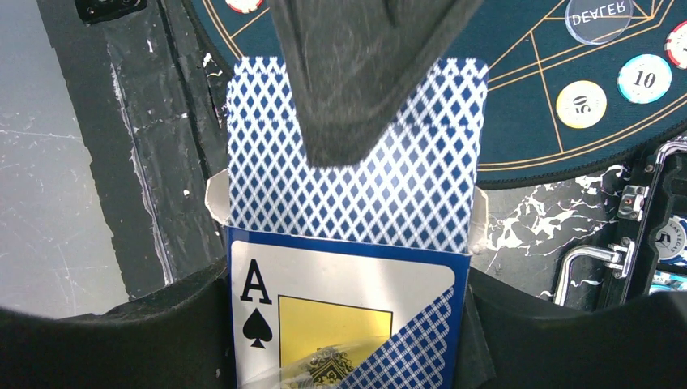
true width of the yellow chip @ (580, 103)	4.1 cm
